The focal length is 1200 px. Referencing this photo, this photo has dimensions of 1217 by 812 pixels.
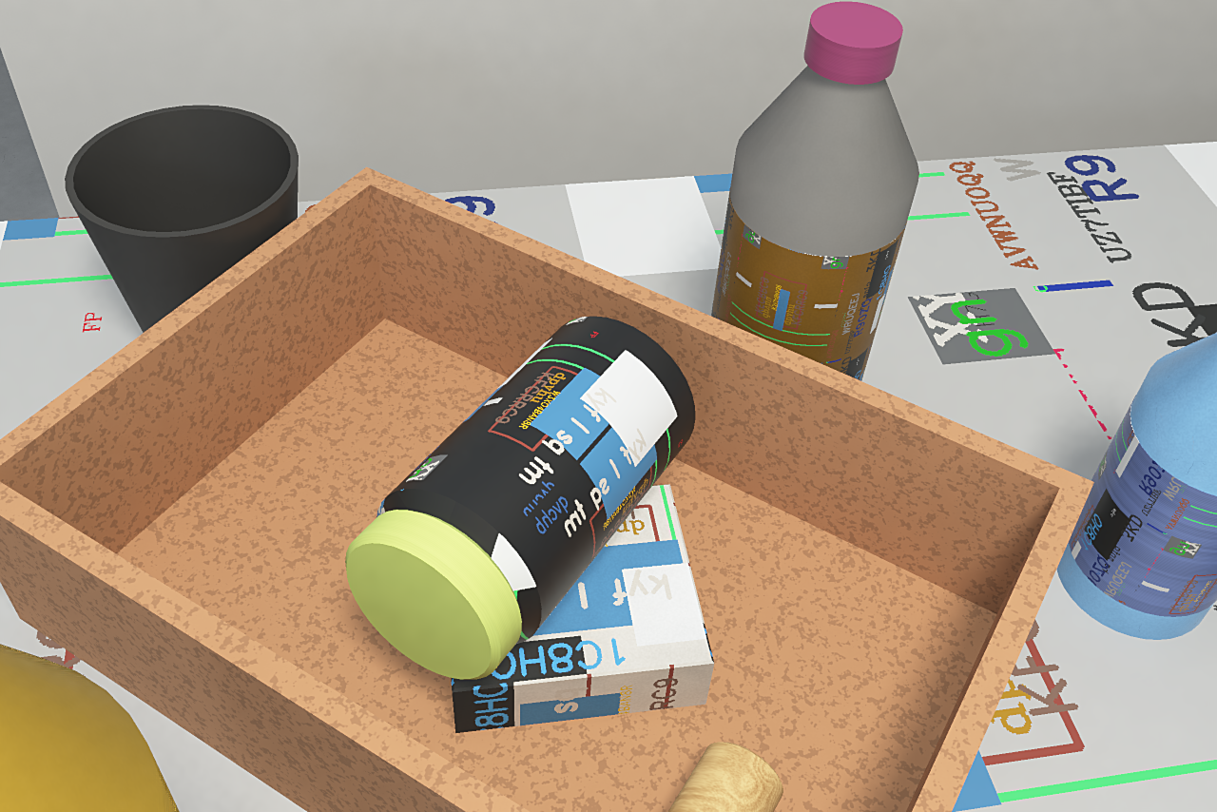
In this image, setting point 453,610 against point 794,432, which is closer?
point 453,610

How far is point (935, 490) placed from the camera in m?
0.418

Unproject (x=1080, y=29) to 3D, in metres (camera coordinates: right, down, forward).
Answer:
(0.293, -0.234, 0.748)

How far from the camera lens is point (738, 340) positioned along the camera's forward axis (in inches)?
16.85

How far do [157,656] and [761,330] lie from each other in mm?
236

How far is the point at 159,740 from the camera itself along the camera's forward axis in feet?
1.288

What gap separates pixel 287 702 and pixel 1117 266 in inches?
17.80

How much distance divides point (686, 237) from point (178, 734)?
32.5 centimetres

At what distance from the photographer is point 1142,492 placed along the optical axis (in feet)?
1.313

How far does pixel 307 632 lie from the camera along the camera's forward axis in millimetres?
420

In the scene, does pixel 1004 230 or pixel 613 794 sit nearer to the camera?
pixel 613 794

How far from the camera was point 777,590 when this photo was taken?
0.442m

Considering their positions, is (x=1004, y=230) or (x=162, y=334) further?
(x=1004, y=230)

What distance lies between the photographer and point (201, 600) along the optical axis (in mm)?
427

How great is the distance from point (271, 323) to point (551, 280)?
109mm

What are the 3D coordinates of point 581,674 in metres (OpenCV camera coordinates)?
(-0.009, 0.085, 0.382)

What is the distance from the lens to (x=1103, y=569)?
0.429 meters
